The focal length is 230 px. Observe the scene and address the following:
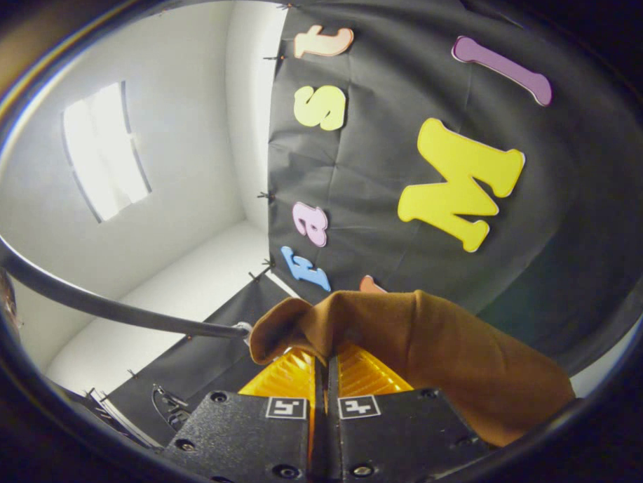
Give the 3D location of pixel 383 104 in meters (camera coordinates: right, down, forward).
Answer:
(0.183, -0.459, 0.536)

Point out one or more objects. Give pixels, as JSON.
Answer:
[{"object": "ceiling light", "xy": [102, 151]}]

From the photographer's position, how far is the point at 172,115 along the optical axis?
1.27 meters

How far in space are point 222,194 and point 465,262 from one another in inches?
89.23

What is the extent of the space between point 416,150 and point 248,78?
159.3 centimetres

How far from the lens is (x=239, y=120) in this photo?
160.3 centimetres

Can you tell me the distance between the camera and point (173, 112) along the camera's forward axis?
1.25 meters

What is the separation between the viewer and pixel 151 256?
183.4 cm

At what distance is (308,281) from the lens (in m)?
1.18

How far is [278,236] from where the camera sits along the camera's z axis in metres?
1.22

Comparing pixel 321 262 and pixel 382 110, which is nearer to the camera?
pixel 382 110

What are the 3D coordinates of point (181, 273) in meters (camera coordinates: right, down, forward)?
(-1.484, 0.379, 2.048)

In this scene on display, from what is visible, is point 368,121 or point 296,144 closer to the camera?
point 368,121

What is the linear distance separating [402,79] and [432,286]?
0.73 m

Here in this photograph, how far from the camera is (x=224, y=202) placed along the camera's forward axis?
88.26 inches

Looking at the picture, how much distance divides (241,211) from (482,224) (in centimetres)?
238.6

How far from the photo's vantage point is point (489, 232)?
0.47 m

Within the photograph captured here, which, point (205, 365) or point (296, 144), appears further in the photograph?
point (205, 365)
